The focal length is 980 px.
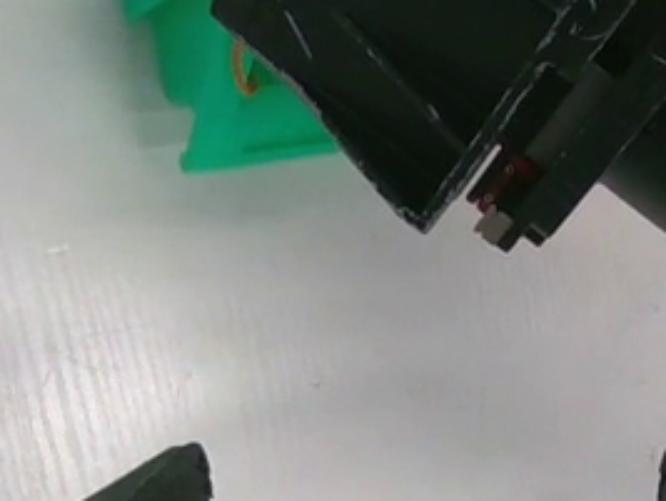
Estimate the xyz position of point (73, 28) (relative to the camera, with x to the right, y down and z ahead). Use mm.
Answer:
(-77, -66, 312)

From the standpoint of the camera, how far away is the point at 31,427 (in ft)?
0.969

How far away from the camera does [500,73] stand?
8.46 inches

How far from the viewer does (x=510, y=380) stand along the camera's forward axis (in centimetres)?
39.4

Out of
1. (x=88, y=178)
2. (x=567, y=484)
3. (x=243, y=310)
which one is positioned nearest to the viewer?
(x=88, y=178)

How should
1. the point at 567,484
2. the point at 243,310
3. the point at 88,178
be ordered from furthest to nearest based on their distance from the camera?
1. the point at 567,484
2. the point at 243,310
3. the point at 88,178

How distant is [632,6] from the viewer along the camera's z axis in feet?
0.616

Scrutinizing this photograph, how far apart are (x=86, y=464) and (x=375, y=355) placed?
111mm

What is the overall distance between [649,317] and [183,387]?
0.754 feet

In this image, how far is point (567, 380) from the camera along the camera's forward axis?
411 millimetres

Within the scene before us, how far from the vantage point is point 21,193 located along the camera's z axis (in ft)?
0.984

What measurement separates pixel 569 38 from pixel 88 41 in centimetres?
17.1

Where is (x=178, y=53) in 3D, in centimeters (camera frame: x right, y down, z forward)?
(-4.5, -5.8, 30.5)

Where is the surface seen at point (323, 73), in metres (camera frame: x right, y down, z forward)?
(-0.002, -0.041, 0.240)

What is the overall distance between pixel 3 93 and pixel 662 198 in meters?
0.191

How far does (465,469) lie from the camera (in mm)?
379

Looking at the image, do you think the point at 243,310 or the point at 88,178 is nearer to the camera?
the point at 88,178

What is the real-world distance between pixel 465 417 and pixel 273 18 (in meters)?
0.196

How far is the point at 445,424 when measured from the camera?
37.5 centimetres

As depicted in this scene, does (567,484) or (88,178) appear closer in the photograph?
(88,178)

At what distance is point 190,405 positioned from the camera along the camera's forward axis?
12.65 inches

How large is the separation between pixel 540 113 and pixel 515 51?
0.046 feet
